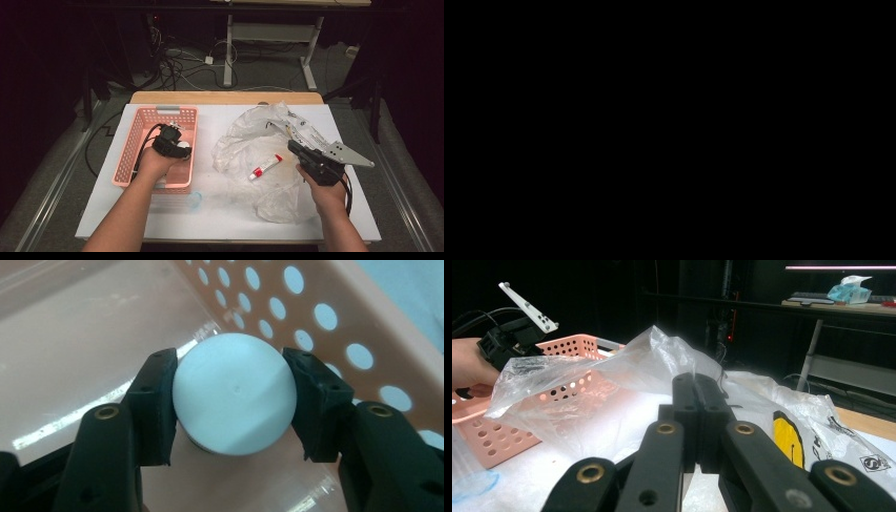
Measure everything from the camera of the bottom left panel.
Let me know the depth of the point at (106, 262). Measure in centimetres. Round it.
That's 15 centimetres.
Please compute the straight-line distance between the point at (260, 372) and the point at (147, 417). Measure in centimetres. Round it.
The distance is about 4 centimetres.
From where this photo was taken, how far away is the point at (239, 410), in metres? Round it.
About 0.08 metres.
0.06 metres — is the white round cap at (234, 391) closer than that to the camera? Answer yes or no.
no
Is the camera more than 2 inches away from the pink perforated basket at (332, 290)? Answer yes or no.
yes
